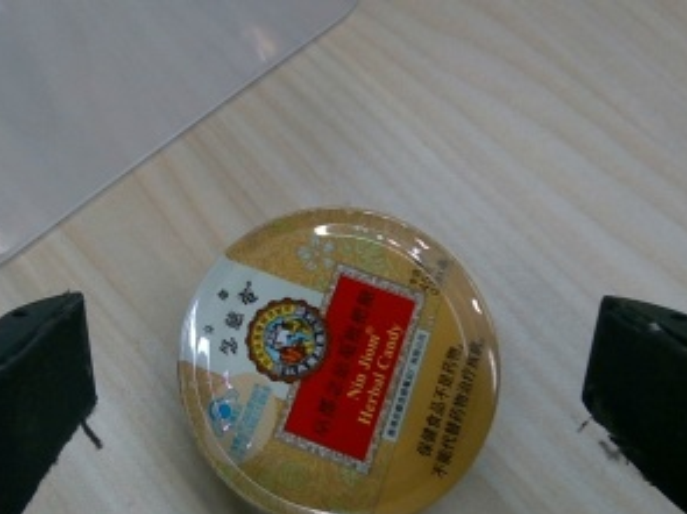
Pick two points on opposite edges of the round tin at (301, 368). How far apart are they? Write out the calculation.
Actual size: about 6.9 cm
Edge pixels: (180, 368), (497, 368)
Size in pixels = 497 - 180 = 317 px
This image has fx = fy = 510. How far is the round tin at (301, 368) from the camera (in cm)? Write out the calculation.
Depth = focal length * actual size / size in pixels = 510 * 6.9 / 317 = 11.1 cm
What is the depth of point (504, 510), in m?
0.123
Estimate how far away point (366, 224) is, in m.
0.118
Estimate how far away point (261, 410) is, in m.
0.107
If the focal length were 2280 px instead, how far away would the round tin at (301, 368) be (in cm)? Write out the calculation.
Depth = focal length * actual size / size in pixels = 2280 * 6.9 / 317 = 49.6 cm
